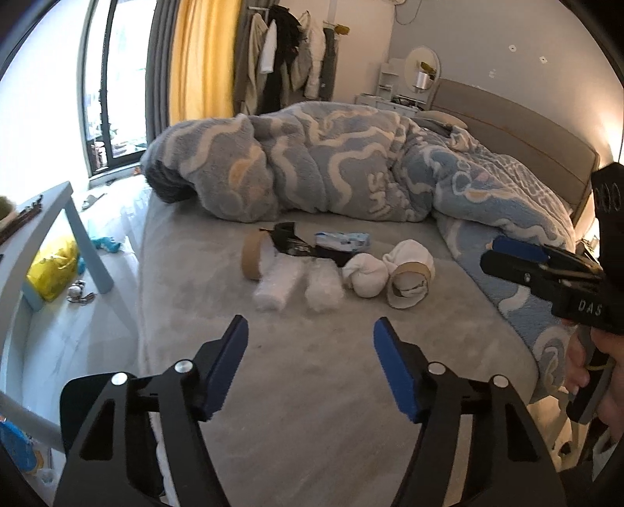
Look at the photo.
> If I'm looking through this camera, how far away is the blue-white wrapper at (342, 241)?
Depth: 28.5 centimeters.
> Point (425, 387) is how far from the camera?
Approximately 6.6 centimeters.
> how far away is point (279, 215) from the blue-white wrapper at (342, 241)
Just about 13.7 centimeters.
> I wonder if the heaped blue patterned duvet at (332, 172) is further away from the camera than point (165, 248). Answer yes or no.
Yes
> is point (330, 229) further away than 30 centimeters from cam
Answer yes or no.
Yes
